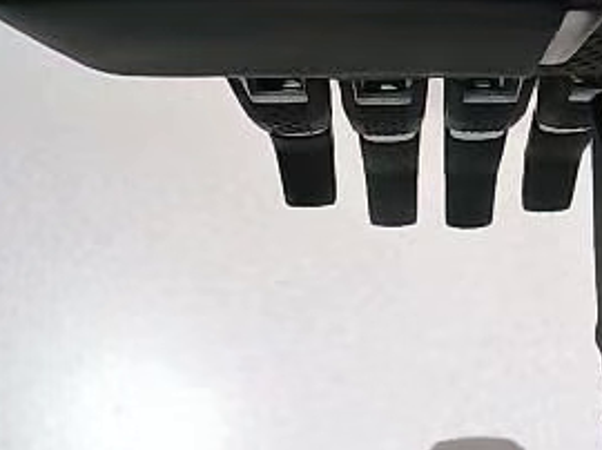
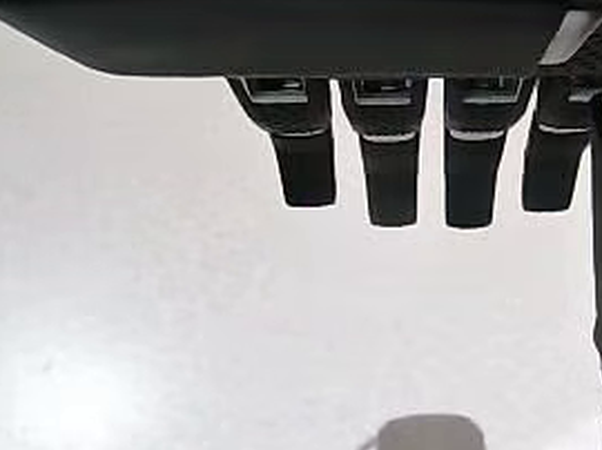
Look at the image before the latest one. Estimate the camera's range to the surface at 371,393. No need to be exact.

~56cm

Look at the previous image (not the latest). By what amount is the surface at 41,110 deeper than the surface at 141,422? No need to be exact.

~20cm

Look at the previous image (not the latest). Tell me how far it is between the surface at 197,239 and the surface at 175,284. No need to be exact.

~5cm

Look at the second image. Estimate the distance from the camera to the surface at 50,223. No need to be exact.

~66cm

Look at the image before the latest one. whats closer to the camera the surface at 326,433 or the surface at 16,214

the surface at 326,433

